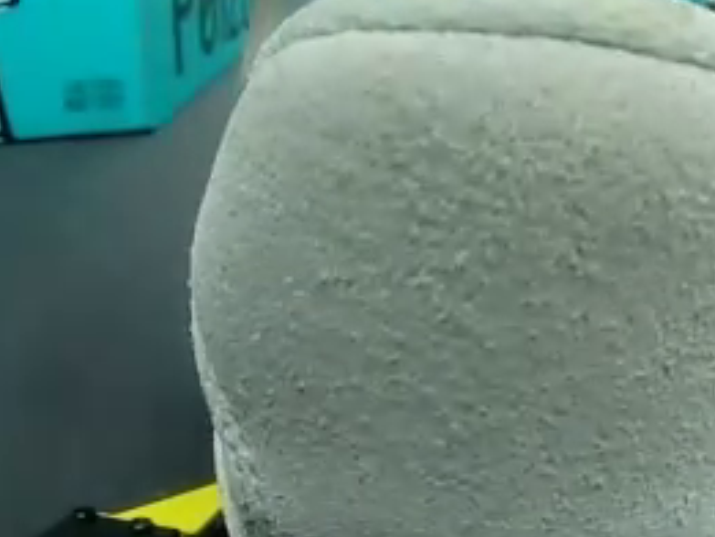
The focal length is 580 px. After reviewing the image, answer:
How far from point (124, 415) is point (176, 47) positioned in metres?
0.322

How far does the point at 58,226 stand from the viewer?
26.7cm

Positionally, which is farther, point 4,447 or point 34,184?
point 34,184

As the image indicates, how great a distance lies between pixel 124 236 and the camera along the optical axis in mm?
257

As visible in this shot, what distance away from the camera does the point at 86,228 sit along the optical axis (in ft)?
0.865

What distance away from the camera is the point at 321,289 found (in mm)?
53

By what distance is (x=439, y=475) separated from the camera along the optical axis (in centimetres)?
5.4

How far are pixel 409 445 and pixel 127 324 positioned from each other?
0.568 feet

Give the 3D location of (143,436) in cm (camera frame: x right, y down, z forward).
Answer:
(-6.4, 4.8, 15.6)

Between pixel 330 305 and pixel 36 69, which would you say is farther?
pixel 36 69

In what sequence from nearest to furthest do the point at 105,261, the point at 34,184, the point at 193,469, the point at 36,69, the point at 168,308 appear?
1. the point at 193,469
2. the point at 168,308
3. the point at 105,261
4. the point at 34,184
5. the point at 36,69

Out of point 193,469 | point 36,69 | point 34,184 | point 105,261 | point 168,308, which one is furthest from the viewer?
point 36,69

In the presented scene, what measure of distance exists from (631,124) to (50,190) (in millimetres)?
332

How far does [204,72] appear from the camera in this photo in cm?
46.9

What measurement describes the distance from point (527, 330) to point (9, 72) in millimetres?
432

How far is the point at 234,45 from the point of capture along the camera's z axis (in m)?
0.548

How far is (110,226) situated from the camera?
26.6 centimetres

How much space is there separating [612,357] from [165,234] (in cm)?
24.0

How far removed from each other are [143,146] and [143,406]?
0.789ft

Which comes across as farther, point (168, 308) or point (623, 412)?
point (168, 308)

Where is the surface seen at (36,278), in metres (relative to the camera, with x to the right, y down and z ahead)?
(-0.143, 0.004, 0.228)

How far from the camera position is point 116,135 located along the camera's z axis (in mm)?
379

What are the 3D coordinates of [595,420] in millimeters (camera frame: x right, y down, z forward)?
(22, 15, 50)
